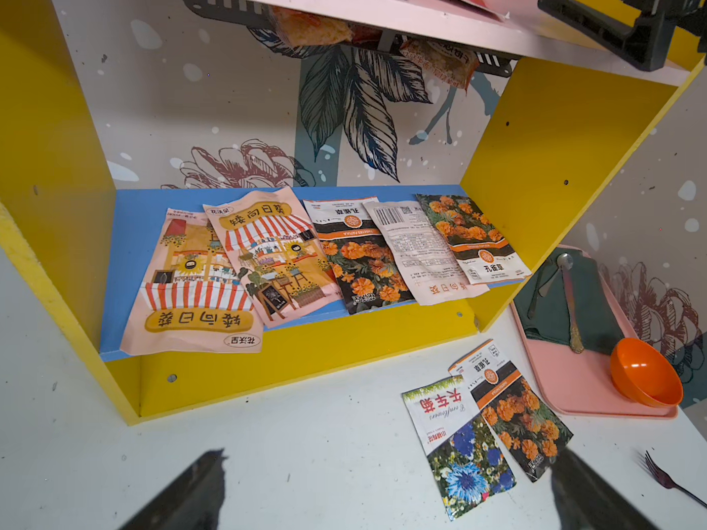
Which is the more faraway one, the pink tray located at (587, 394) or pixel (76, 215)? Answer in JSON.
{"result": "pink tray located at (587, 394)"}
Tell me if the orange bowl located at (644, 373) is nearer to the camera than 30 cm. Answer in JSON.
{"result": false}
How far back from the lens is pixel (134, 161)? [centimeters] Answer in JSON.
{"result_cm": 58.4}
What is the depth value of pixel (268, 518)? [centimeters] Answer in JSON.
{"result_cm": 36.3}
